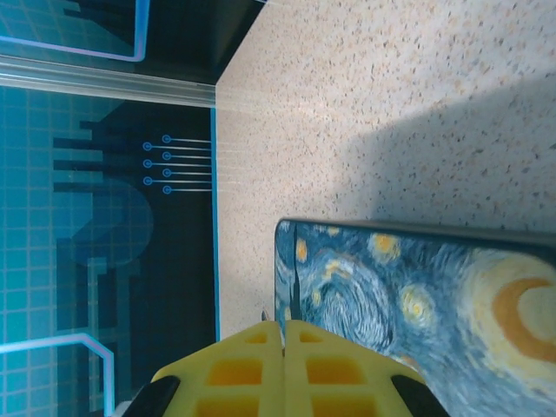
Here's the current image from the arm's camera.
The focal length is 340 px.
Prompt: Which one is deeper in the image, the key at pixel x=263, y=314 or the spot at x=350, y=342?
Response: That's the key at pixel x=263, y=314.

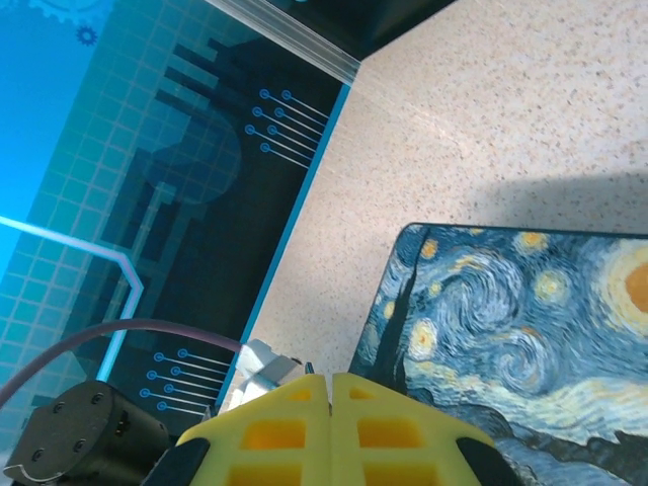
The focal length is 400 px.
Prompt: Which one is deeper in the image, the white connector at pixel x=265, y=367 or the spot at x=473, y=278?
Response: That's the white connector at pixel x=265, y=367.

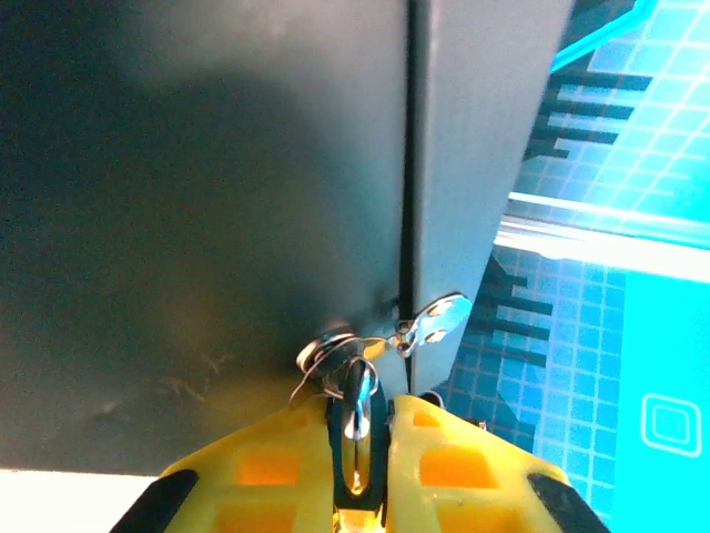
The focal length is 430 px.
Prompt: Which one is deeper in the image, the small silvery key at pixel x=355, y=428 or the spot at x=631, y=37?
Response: That's the spot at x=631, y=37.

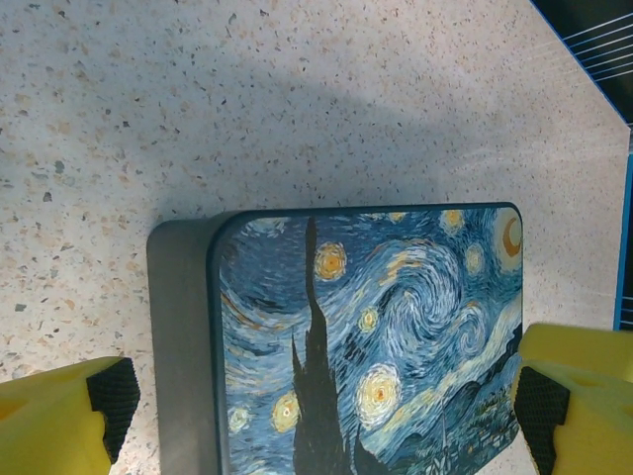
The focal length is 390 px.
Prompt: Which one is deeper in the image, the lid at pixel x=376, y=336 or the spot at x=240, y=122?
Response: That's the spot at x=240, y=122.

